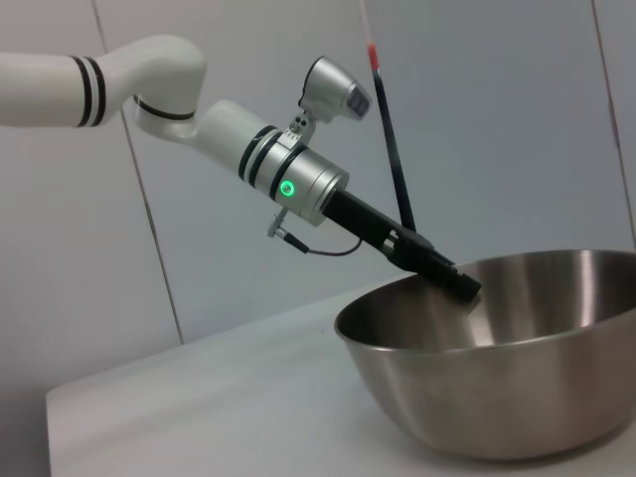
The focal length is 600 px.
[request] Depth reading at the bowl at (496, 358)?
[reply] 13.0 inches
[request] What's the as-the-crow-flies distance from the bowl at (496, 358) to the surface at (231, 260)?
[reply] 24.4 inches
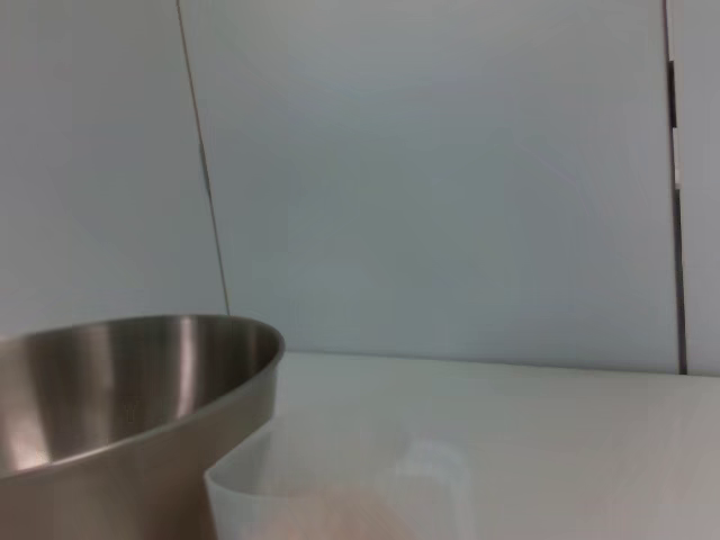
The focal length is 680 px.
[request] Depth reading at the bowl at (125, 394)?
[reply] 15.5 inches
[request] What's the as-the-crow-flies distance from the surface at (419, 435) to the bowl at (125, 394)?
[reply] 6.9 inches
